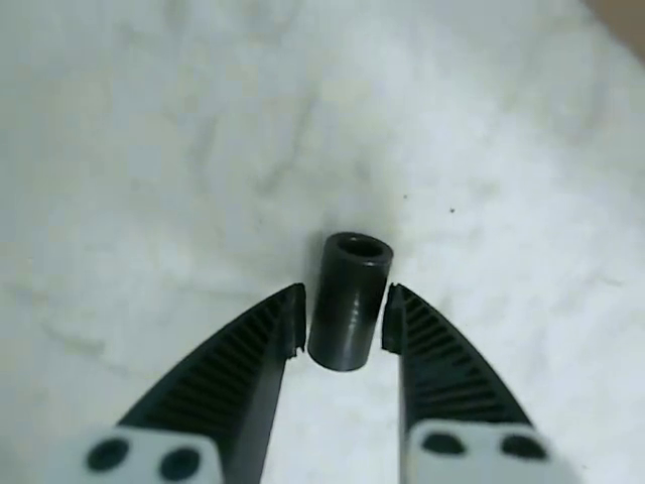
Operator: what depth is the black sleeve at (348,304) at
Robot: 12.1 cm.
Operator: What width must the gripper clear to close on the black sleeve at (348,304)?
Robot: 1.8 cm.
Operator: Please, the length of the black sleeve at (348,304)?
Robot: 3.9 cm.
